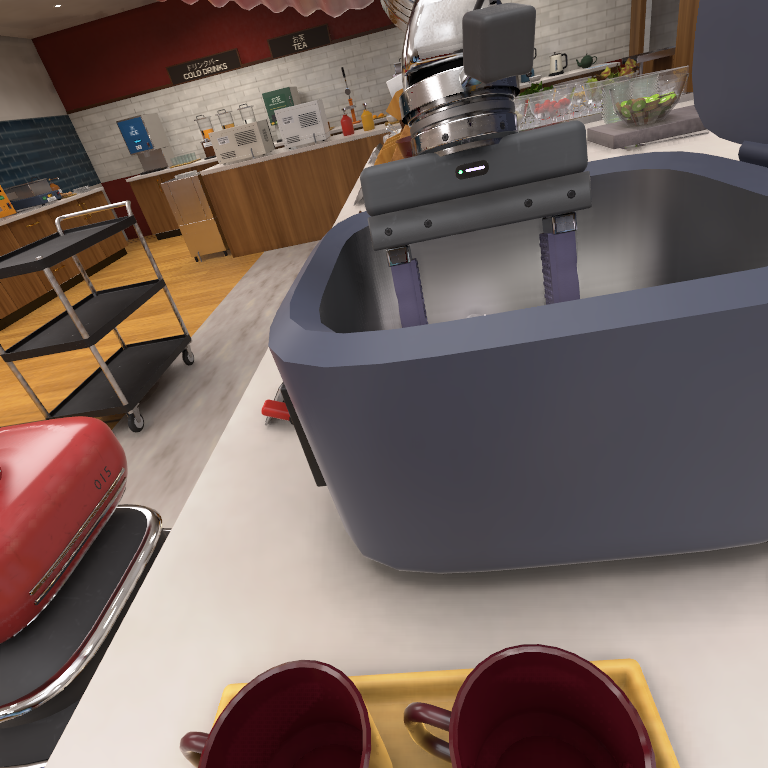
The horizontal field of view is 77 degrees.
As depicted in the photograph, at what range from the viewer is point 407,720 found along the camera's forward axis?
22.1cm

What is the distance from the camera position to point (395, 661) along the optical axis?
301 mm

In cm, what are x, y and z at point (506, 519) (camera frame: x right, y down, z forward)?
(7.3, 8.1, 28.7)

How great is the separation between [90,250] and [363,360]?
21.925 feet

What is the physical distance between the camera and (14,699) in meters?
0.535

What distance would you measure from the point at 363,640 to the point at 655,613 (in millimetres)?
183

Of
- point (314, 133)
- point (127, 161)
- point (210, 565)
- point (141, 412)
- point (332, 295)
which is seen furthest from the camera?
point (127, 161)

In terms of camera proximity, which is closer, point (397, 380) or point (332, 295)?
point (397, 380)

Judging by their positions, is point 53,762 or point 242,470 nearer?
point 53,762

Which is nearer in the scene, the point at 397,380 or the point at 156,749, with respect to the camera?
the point at 397,380

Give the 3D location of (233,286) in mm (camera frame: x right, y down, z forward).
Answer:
(-1293, -838, 4127)

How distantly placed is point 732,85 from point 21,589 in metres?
0.843

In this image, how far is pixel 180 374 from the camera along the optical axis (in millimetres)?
2814

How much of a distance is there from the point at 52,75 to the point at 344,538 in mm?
8546

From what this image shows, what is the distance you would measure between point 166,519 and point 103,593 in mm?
1223

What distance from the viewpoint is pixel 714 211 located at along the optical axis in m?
0.375

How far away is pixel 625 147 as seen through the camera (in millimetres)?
1426

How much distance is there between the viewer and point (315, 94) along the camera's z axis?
6360mm

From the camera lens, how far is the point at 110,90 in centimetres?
645.3

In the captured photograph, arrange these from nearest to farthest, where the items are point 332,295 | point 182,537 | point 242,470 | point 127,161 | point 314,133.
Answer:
point 332,295 → point 182,537 → point 242,470 → point 314,133 → point 127,161

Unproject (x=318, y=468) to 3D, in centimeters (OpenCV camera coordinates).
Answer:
(-4.8, 6.2, 35.2)

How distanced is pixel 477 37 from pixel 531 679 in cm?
28.6

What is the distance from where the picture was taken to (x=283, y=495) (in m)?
0.454
